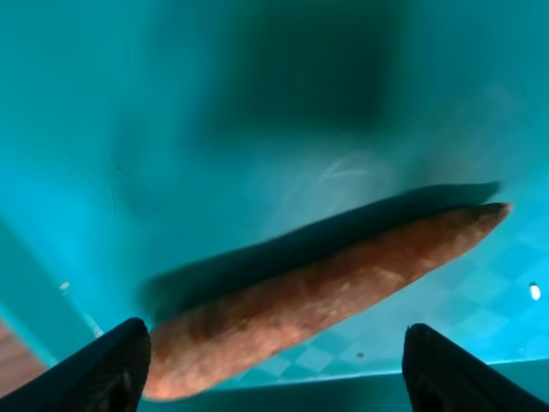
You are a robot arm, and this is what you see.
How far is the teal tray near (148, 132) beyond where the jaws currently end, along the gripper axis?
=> Still 0.030m.
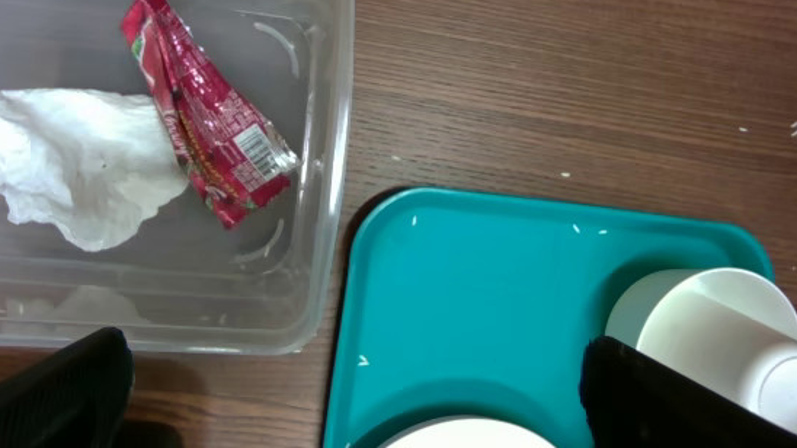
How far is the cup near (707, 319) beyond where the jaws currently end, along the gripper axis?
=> Still 0.149m.
